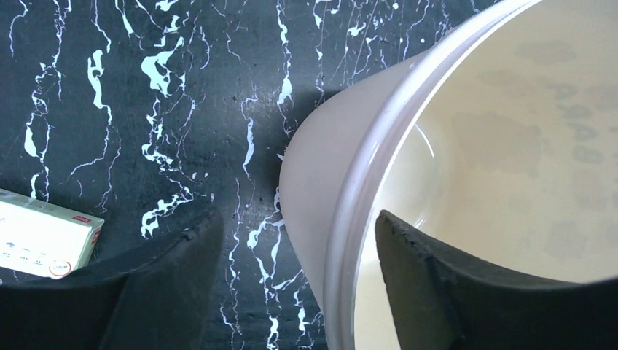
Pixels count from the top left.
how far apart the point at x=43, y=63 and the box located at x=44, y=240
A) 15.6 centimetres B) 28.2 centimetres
A
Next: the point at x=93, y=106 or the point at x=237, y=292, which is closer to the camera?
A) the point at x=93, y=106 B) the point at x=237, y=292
A
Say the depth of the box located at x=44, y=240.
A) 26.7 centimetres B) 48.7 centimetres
A
